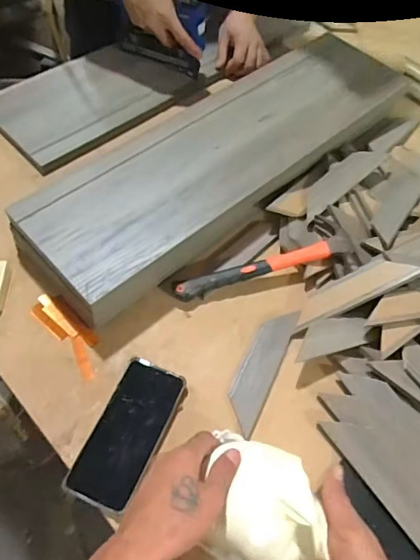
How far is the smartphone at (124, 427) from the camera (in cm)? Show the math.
Edge pixels: (165, 369), (90, 504)
True span across the line of sight ~ 18.1 cm
Span in pixels = sqrt((165 - 90)**2 + (504 - 369)**2) = 154 px
Focal length ~ 450 px
Distance from the camera = focal length * true span / span in pixels = 450 * 18.1 / 154 = 52.9 cm
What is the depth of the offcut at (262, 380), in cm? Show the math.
Edge pixels: (296, 311), (243, 437)
True span across the line of sight ~ 17.7 cm
Span in pixels = sqrt((296 - 243)**2 + (437 - 311)**2) = 137 px
Distance from the camera = focal length * true span / span in pixels = 450 * 17.7 / 137 = 58.1 cm
